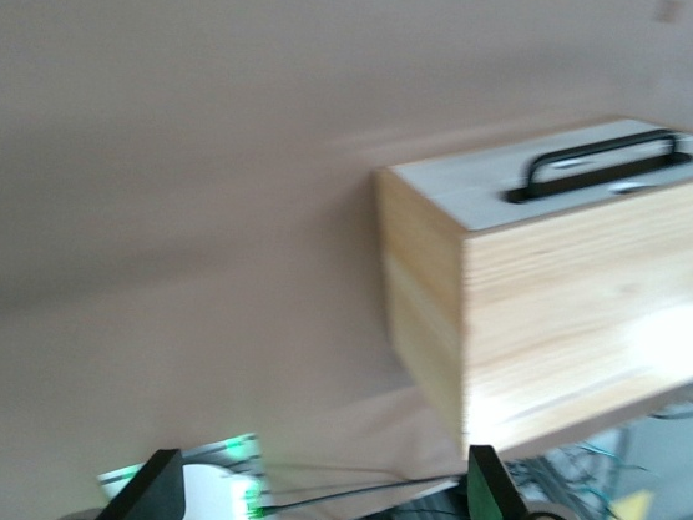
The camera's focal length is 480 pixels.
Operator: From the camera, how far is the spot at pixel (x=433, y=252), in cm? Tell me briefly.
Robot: Roughly 44 cm.
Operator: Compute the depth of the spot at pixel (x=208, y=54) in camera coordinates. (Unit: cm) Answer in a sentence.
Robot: The spot at pixel (x=208, y=54) sits about 44 cm away.
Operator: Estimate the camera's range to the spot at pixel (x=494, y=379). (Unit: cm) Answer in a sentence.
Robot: I'd say 43 cm.
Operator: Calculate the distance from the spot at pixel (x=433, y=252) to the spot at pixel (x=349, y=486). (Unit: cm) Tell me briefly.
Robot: ~49 cm
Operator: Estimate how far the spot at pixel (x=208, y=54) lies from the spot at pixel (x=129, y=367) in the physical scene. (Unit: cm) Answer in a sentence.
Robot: It comes to 35 cm.
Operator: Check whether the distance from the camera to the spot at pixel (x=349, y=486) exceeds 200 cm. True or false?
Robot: False
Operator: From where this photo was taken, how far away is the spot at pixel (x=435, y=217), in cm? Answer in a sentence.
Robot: It's about 41 cm away.
